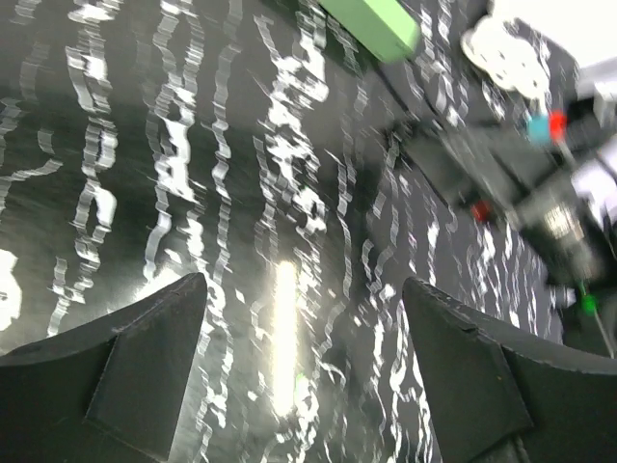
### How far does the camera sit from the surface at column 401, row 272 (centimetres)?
45.1 centimetres

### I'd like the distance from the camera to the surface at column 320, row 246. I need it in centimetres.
38.6 centimetres

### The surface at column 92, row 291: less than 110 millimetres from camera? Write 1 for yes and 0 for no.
0

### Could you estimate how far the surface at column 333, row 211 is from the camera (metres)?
0.394 metres

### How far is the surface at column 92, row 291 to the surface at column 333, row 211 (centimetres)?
22.9 centimetres

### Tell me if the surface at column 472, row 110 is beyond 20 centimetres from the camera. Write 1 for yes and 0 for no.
1

